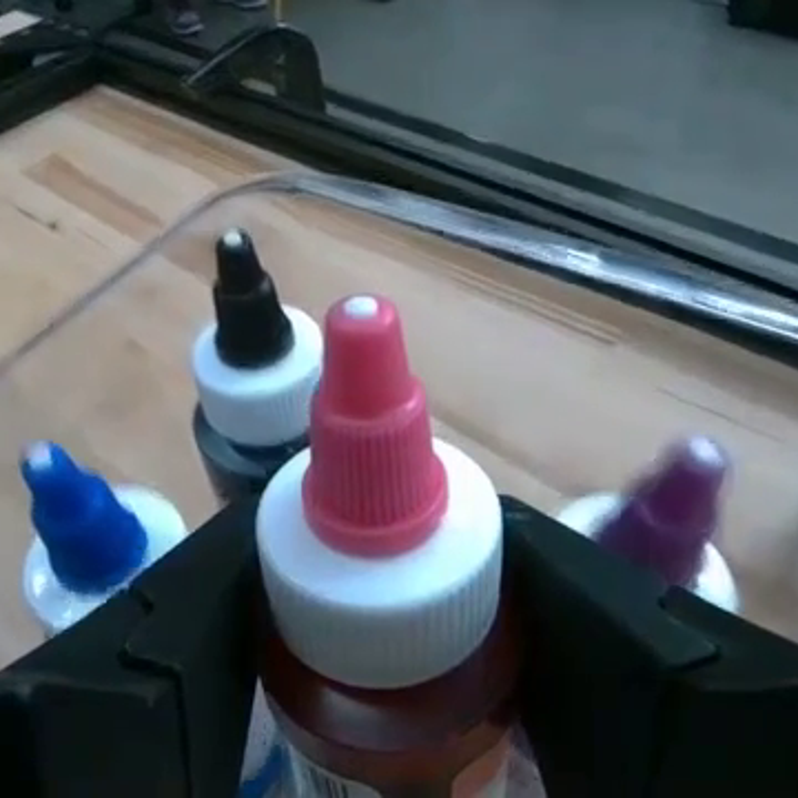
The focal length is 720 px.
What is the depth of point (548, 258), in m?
0.30
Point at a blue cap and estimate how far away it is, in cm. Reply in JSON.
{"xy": [87, 528], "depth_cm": 10.2}
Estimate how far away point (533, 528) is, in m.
0.09
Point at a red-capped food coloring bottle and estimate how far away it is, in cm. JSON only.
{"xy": [393, 641], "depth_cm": 7.1}
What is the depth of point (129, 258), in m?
0.33
